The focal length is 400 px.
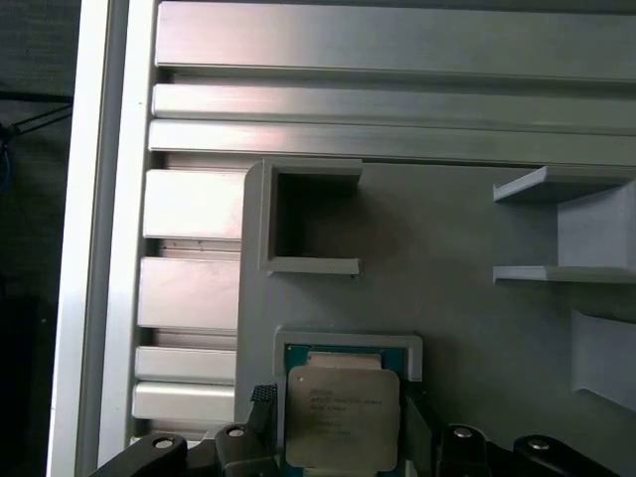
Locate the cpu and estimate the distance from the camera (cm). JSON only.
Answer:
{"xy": [343, 418], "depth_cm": 14.8}

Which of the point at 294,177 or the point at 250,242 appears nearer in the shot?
the point at 294,177

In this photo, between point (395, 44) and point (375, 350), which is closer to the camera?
point (375, 350)

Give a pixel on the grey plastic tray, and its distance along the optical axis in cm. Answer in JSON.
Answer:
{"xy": [457, 220], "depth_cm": 16.7}

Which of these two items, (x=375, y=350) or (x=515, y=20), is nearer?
(x=375, y=350)

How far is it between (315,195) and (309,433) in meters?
0.094

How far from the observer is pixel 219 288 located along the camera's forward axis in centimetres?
17.5

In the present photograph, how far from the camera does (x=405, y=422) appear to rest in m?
0.143

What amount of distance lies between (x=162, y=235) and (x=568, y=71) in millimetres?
198

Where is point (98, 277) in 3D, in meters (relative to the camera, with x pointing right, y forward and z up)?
(-0.099, 0.178, -0.016)

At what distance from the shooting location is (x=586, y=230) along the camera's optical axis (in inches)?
5.87

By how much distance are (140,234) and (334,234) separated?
0.088 metres

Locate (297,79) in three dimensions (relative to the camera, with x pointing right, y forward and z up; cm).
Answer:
(-0.9, 18.2, 7.6)

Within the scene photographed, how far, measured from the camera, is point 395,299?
0.543 ft

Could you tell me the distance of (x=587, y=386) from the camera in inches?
6.19

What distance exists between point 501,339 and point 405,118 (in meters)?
0.104

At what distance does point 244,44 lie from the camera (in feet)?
0.593

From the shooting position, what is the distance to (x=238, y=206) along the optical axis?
0.579 ft

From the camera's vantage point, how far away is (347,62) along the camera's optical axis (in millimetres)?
179
